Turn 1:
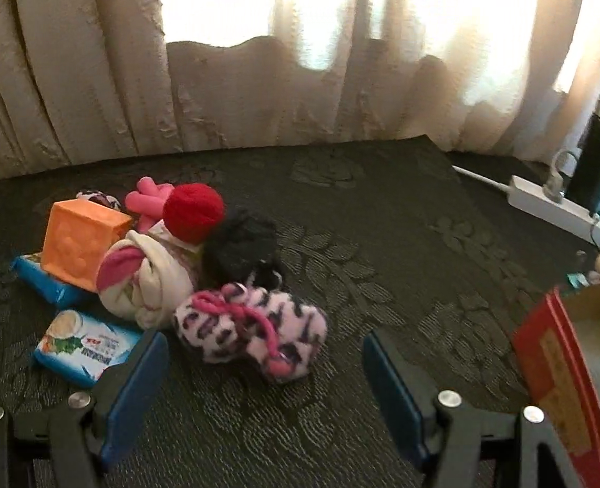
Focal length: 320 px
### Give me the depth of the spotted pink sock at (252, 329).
Roughly 173 mm

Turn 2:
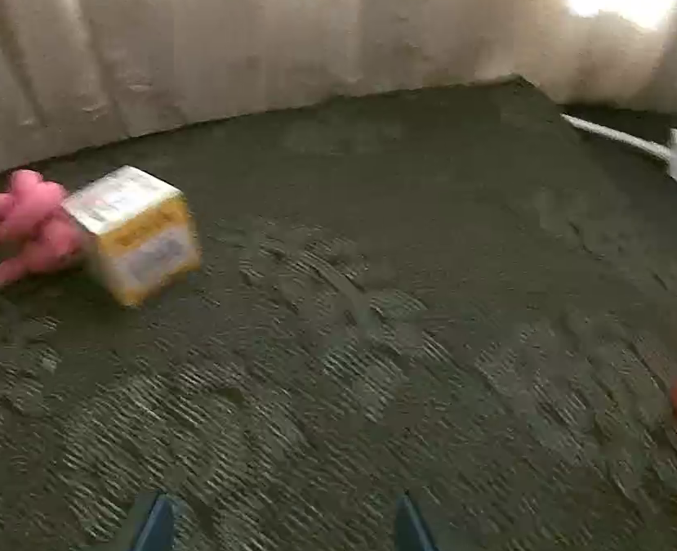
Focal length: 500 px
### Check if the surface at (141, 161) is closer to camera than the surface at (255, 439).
No

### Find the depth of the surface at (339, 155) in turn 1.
Roughly 407 mm

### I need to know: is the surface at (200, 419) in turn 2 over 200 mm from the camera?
No

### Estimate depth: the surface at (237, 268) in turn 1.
Roughly 184 mm

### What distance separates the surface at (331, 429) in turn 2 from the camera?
Roughly 165 mm

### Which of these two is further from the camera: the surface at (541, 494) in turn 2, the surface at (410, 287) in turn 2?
The surface at (410, 287) in turn 2

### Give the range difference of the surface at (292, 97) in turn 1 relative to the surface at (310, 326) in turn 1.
Roughly 208 mm

